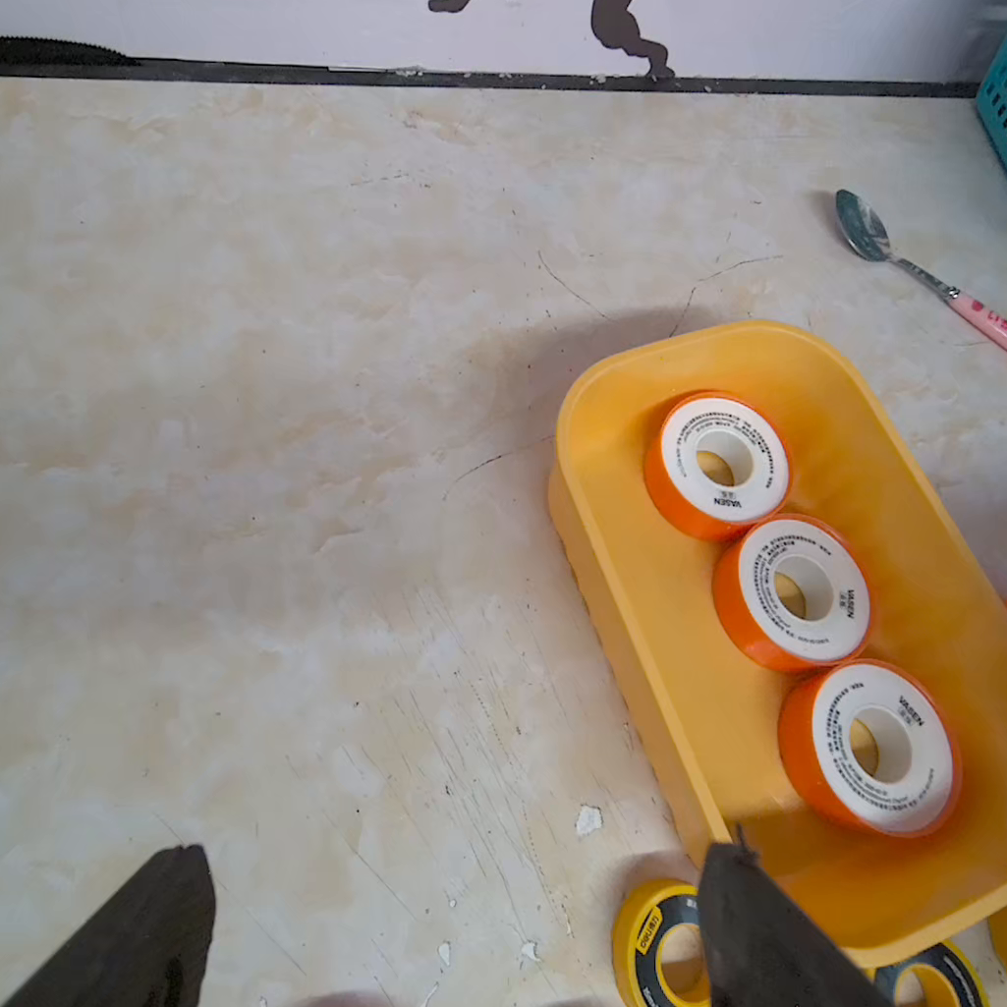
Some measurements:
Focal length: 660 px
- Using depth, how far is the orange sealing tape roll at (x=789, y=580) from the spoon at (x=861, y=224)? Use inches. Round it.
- Roughly 10 in.
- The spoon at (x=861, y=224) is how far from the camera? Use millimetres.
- Roughly 428 mm.
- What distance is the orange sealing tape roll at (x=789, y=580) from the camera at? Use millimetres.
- Roughly 340 mm.
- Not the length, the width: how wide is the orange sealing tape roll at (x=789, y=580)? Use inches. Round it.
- Roughly 3 in.
